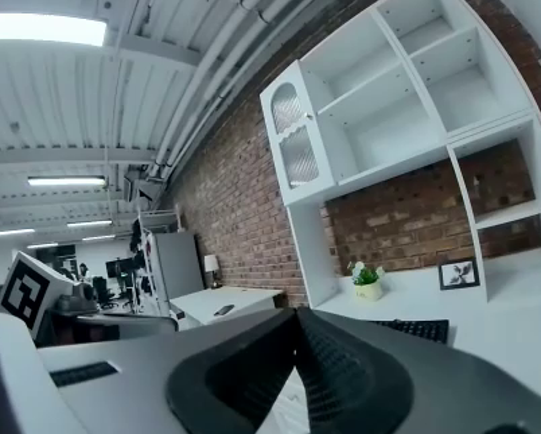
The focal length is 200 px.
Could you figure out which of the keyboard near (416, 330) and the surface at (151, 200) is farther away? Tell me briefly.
The surface at (151, 200), I'd say.
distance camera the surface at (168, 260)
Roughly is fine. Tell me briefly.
It's 2.5 meters away.
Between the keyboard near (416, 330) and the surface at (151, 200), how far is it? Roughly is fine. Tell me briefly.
About 4.4 meters, straight-line.
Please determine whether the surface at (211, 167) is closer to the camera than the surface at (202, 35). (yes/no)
No
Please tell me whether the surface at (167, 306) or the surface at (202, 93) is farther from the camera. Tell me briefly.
The surface at (167, 306), by depth.
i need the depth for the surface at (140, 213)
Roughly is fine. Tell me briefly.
Estimated at 3.0 meters.
